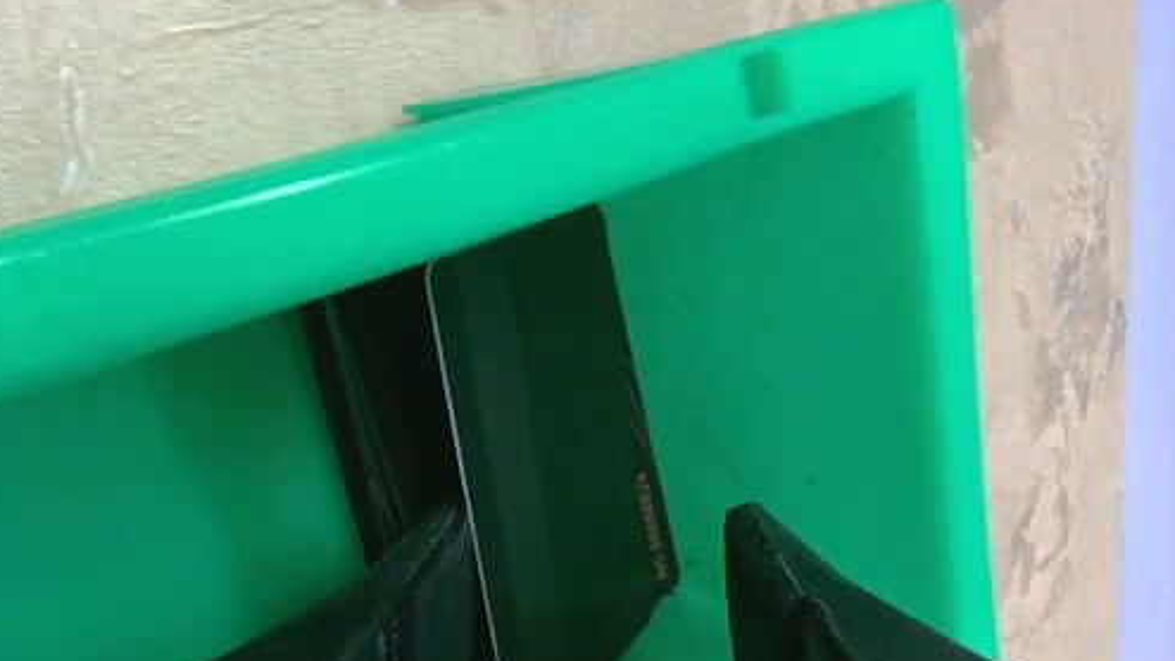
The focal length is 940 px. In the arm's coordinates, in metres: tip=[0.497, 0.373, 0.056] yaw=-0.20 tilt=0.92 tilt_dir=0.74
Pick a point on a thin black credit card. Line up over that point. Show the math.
Thin black credit card: at (548, 410)
Going straight down, the gripper lands at: (522, 491)
Error right in the picture ≈ 0.006 m
Error up in the picture ≈ 0.014 m
Picture right, in the arm's axes = (cos(yaw), sin(yaw)) = (cos(-0.20), sin(-0.20)) = (0.980, -0.199)
Picture up, in the arm's axes = (-sin(yaw), cos(yaw)) = (0.199, 0.980)
Move = error right × picture right + error up × picture up = 0.006 × (0.980, -0.199) + 0.014 × (0.199, 0.980) = (0.009, 0.013) m
Target = tip + move = (0.497, 0.373) + (0.009, 0.013) = (0.506, 0.386) m
Length of the move = √(0.009² + 0.013²) = 0.016 m
Lined up before moving (within 0.02 m)? 0.016 < 0.02, so yes
